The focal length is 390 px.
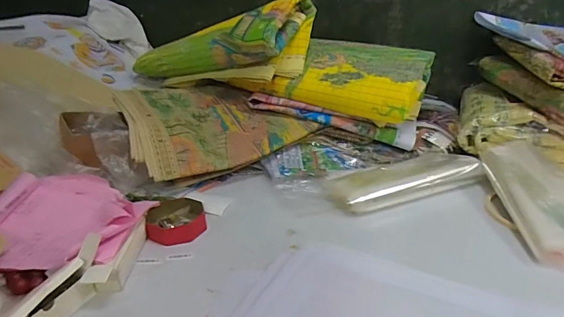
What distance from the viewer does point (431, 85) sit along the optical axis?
4.067 feet

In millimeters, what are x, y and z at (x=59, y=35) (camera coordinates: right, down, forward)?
(-718, -398, 1242)

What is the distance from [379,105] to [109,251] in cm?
66.9

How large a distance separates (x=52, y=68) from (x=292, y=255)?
3.515 feet

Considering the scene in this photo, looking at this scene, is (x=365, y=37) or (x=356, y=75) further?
(x=365, y=37)

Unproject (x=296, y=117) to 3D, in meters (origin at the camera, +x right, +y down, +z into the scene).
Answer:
(0.039, -0.108, 1.032)

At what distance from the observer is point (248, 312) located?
566 millimetres

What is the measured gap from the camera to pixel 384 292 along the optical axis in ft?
1.926

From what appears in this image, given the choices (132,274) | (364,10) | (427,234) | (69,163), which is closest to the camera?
(132,274)

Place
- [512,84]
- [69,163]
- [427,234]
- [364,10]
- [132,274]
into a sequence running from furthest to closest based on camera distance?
[364,10]
[512,84]
[69,163]
[427,234]
[132,274]

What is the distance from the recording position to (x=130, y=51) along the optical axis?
135.4 centimetres

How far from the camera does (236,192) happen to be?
3.038 feet

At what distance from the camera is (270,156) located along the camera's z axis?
1.003m

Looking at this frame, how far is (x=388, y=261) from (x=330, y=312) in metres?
0.183

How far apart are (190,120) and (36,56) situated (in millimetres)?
627

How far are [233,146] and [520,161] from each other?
0.664 metres

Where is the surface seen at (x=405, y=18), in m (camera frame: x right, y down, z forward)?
(0.363, -0.413, 1.148)

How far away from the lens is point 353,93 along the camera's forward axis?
987 mm

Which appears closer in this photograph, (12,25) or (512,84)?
(512,84)

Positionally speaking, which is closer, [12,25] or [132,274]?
[132,274]

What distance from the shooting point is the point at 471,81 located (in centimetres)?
117.0

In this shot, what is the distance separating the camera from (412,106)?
101.1cm

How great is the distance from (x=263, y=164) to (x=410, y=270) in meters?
0.458
